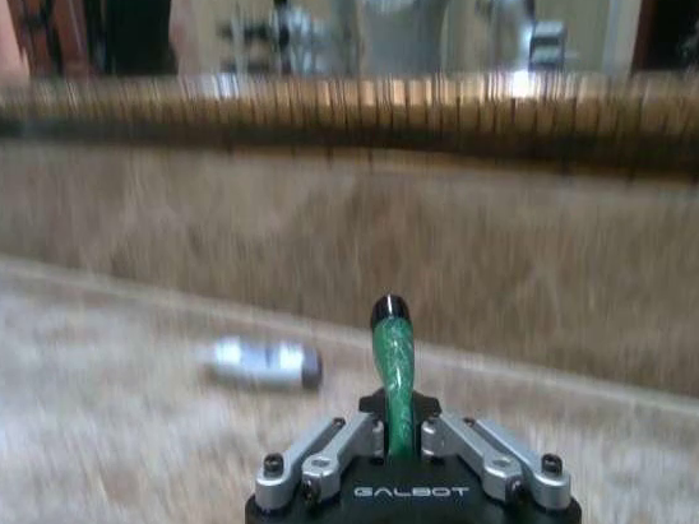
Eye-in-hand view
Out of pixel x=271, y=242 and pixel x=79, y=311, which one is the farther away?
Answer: Pixel x=79, y=311 is further away.
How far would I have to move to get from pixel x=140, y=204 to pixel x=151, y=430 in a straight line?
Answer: Close to 22.6 cm.
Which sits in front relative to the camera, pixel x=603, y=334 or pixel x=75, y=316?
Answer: I'd say pixel x=603, y=334.
